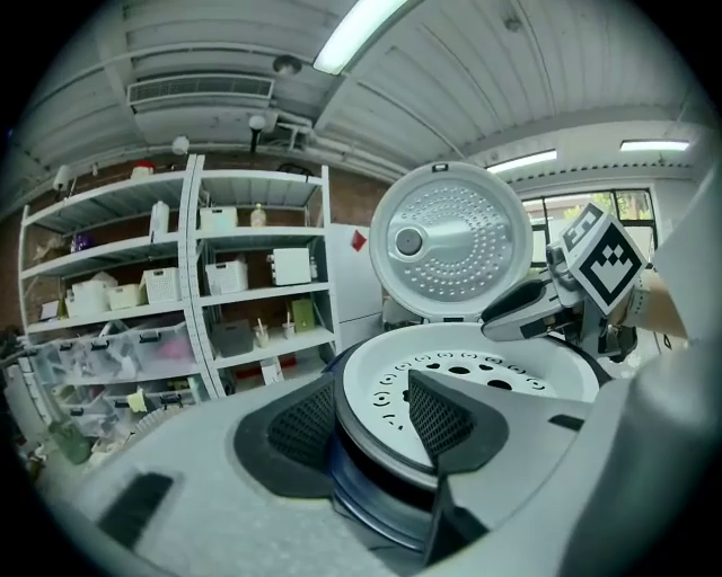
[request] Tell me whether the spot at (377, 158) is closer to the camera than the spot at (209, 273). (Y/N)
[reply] N
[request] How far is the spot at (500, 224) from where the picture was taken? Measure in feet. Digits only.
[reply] 0.7
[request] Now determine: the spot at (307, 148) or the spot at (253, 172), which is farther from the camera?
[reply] spot at (307, 148)
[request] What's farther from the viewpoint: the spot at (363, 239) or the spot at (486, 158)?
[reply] spot at (486, 158)
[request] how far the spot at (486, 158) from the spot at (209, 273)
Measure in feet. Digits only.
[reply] 12.3
